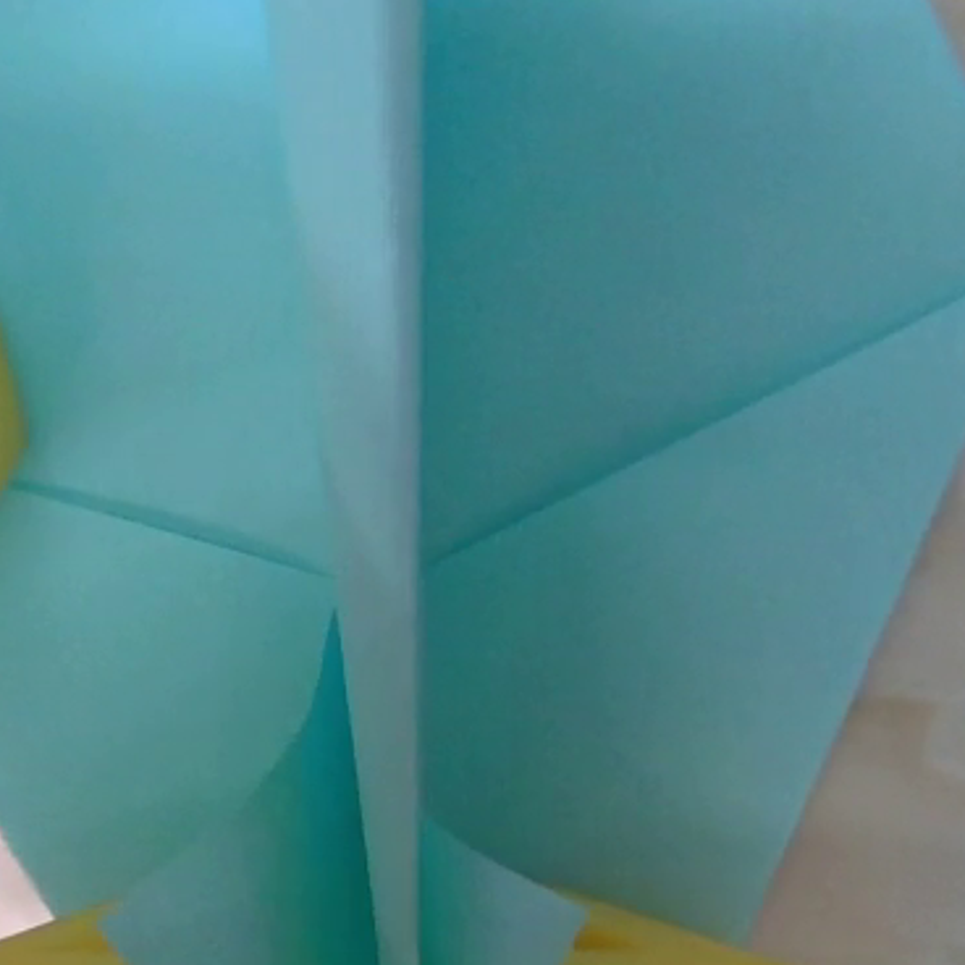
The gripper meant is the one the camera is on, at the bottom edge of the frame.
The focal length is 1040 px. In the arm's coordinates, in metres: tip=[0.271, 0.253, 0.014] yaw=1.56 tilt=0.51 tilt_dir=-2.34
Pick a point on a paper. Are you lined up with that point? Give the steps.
Paper: pixel (510, 295)
Where the gripper would land: (351, 932)
Offset right in the image ≈ 0.013 m
Offset up in the image ≈ 0.056 m
Image right, in the arm's axes = (cos(yaw), sin(yaw)) = (cos(1.56), sin(1.56)) = (0.011, 1.000)
Image up, in the arm's axes = (-sin(yaw), cos(yaw)) = (-1.000, 0.011)
Move = offset right × image right + offset up × image up = 0.013 × (0.011, 1.000) + 0.056 × (-1.000, 0.011) = (-0.056, 0.014) m
Goal = tip + move = (0.271, 0.253) + (-0.056, 0.014) = (0.215, 0.267) m
Distance to move = √((-0.056)² + 0.014²) = 0.058 m
Lined up (within 0.02 m)? 0.058 ≥ 0.02, so no
